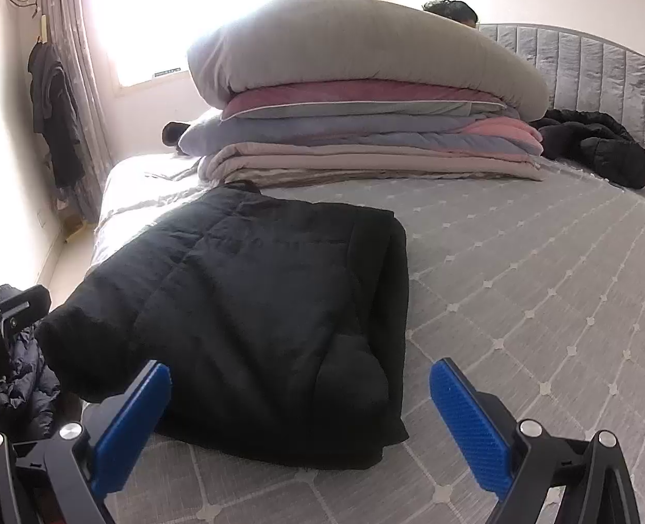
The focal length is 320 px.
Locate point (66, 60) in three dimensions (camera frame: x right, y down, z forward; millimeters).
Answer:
(-1626, -1368, 1253)

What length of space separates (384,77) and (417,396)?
74.2cm

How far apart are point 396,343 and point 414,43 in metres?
0.762

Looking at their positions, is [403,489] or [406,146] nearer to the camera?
[403,489]

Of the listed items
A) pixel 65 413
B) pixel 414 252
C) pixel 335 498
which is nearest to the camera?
pixel 335 498

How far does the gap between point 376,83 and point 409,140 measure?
6.70 inches

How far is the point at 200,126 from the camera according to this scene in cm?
72.9

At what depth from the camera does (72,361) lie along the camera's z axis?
0.188 meters

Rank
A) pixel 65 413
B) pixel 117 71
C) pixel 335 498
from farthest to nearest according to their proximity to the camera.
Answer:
pixel 117 71 → pixel 65 413 → pixel 335 498

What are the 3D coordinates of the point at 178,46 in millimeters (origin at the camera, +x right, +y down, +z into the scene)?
(-1086, -1724, 1908)

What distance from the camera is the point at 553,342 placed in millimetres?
262

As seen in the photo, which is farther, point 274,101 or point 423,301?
point 274,101

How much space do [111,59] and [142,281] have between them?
244.4 centimetres

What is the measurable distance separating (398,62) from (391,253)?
0.619m

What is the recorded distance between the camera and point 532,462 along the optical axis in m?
0.054

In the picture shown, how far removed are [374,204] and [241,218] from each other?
301 mm

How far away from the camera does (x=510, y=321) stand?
0.974ft

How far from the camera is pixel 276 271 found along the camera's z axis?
25.7 centimetres

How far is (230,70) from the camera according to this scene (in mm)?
577

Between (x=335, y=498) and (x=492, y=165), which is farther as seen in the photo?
(x=492, y=165)

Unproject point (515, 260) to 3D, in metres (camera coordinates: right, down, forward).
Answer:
(0.271, -0.005, 0.390)

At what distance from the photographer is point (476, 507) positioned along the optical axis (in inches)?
5.87

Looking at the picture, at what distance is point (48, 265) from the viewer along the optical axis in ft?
4.191
